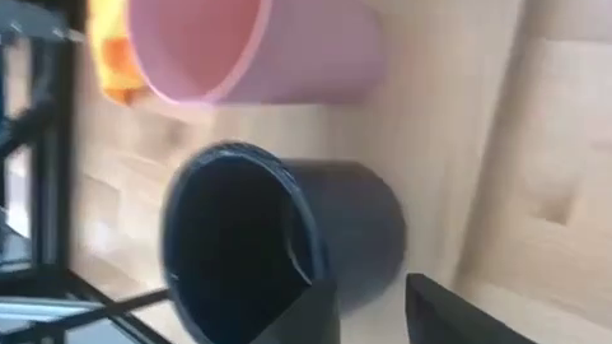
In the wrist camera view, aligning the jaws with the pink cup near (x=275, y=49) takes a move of 1.4 inches left and 2.4 inches up.
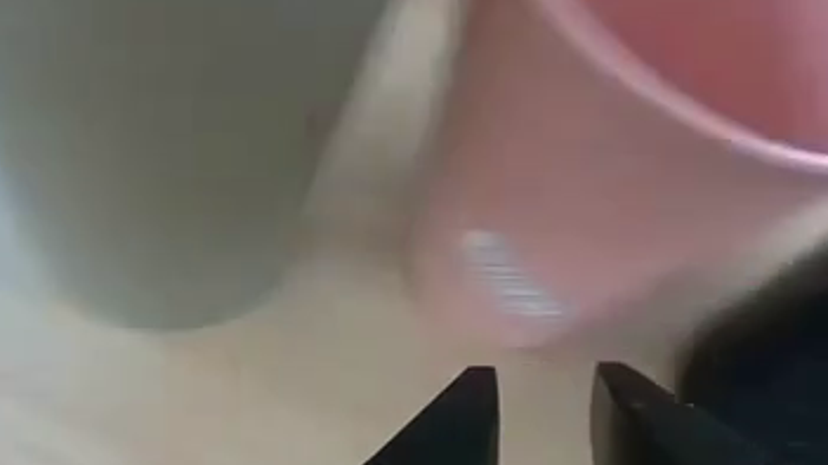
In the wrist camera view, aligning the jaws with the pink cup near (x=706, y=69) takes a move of 1.5 inches right and 1.6 inches up.
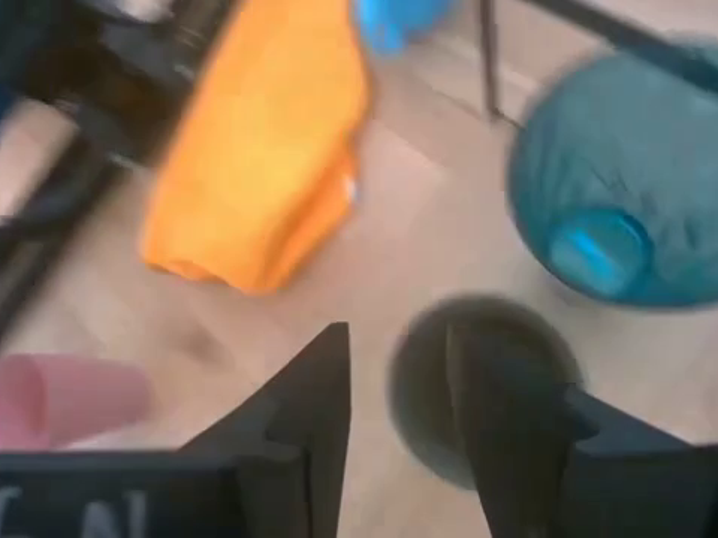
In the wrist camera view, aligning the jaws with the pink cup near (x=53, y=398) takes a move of 9.0 inches left and 5.9 inches down.
